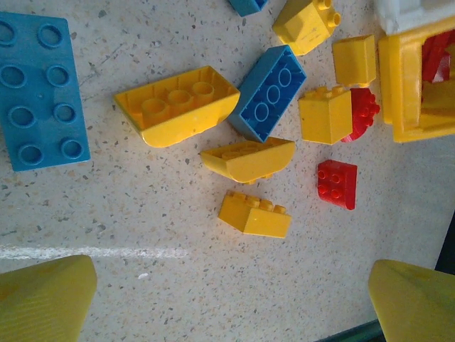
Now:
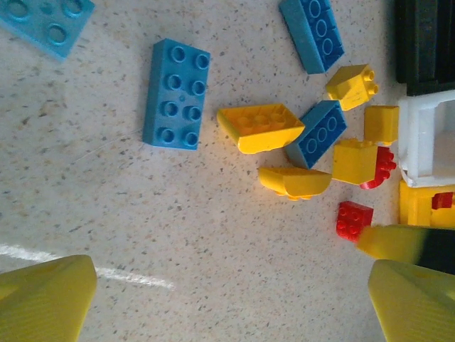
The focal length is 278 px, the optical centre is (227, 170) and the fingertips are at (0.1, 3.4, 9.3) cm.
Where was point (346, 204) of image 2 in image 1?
[325, 166]
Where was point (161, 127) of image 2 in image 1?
[16, 145]
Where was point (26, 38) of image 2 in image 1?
out of view
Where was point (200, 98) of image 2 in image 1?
[67, 90]
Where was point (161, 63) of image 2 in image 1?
out of view
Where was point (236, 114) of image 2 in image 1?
[141, 97]
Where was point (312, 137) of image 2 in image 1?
[260, 100]
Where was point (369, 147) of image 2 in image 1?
[340, 96]
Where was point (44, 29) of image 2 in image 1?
out of view
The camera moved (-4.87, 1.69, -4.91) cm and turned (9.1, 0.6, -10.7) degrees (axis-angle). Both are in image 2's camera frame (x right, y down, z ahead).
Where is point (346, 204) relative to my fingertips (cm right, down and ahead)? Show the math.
Match in image 1: (325, 166)
Lens distortion: small
With the camera's turn undone = (325, 166) rotated by (-9.1, -0.6, 10.7) degrees = (318, 228)
Shift in x = 318 - 346 = -28 px
Pixels from centre = 318 - 227 = 91 px
Depth = (focal length * move right - pixels from centre * move ahead) / shift = (278 * (-4.87) - 91 * (-4.91)) / (-28) = (-1353.86 - (-446.81)) / (-28) = -907.05 / (-28) = 32.4 cm
Right of the camera = (x - centre x) * depth / focal length = (346 - 227) * 32.4 / 278 = 13.9 cm
Down from the camera = (y - centre y) * depth / focal length = (204 - 170) * 32.4 / 278 = 4.0 cm
From the fingertips = (right, down, depth) - fingertips = (13.9, 4.0, 32.4) - (0.1, 3.4, 9.3) = (13.8, 0.6, 23.1) cm
Between the fingers? no
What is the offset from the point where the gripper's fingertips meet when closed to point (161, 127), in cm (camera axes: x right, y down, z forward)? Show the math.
Match in image 1: (16, 145)
Lens distortion: small
With the camera's turn undone = (16, 145) rotated by (-9.1, -0.6, 10.7) degrees = (18, 150)
Shift in x = 18 - 161 = -143 px
Pixels from centre = 18 - 227 = -209 px
Depth = (focal length * move right - pixels from centre * move ahead) / shift = (278 * (-4.87) - (-209) * (-4.91)) / (-143) = (-1353.86 - 1026.19) / (-143) = -2380.05 / (-143) = 16.6 cm
Right of the camera = (x - centre x) * depth / focal length = (161 - 227) * 16.6 / 278 = -3.9 cm
Down from the camera = (y - centre y) * depth / focal length = (127 - 170) * 16.6 / 278 = -2.6 cm
From the fingertips = (right, down, depth) - fingertips = (-3.9, -2.6, 16.6) - (0.1, 3.4, 9.3) = (-4.0, -6.0, 7.3) cm
Between the fingers? no
